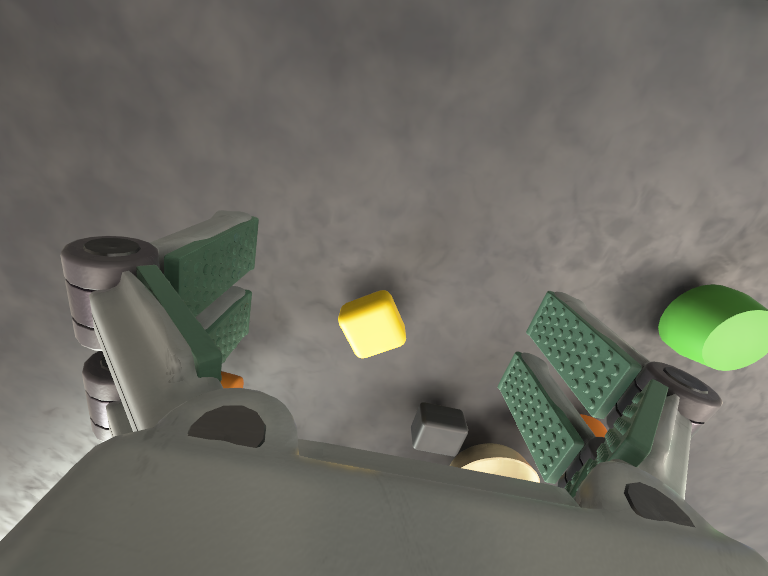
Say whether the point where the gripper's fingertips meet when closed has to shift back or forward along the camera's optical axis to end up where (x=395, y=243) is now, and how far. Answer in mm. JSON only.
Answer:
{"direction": "forward", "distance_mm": 216}

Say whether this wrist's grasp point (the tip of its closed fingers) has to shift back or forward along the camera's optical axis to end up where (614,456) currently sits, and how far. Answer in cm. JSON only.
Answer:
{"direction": "back", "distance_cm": 7.1}

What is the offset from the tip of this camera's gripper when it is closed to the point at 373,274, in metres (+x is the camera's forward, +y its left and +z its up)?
(0.231, 0.015, 0.025)

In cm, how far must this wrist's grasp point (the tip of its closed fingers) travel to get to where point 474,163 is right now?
24.1

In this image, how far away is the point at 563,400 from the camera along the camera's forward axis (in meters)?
0.11

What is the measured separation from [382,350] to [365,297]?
0.06m

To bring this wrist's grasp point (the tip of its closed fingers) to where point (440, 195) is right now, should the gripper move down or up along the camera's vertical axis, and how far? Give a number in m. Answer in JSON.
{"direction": "up", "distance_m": 0.105}

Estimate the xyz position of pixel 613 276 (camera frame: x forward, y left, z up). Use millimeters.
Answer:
(359, -262, 13)

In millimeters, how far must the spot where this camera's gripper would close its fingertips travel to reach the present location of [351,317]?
194

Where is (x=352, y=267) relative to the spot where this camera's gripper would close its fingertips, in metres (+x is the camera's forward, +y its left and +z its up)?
(0.227, 0.039, 0.033)

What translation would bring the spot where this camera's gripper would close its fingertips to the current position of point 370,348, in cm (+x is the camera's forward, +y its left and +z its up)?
(20.3, 1.8, -5.4)

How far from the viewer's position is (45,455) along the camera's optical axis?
19.05 inches

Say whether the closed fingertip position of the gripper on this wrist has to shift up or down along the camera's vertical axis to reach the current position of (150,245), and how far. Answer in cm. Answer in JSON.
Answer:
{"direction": "up", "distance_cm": 1.9}

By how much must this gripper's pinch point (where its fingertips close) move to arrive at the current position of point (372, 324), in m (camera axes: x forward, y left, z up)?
(0.191, 0.015, -0.027)

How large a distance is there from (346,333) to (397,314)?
0.06m

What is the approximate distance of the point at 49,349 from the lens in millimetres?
403

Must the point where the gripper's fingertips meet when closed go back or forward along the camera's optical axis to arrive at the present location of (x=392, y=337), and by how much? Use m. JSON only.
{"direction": "forward", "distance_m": 0.197}

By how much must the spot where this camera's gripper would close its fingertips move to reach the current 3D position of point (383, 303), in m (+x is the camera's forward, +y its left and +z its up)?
(0.185, 0.004, -0.006)

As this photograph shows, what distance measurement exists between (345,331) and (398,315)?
0.06 metres

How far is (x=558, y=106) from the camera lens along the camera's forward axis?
0.29 m
